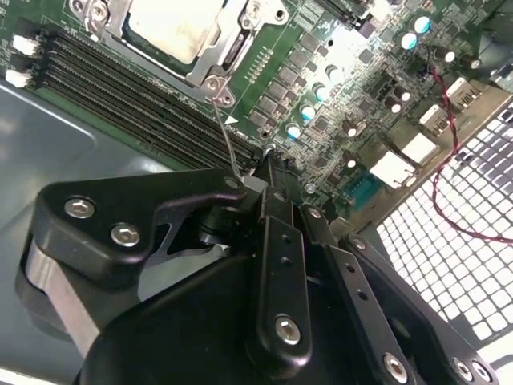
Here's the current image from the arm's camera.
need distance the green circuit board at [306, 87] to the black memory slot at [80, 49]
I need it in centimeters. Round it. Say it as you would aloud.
thirteen centimetres
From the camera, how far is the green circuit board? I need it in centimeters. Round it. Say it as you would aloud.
nineteen centimetres
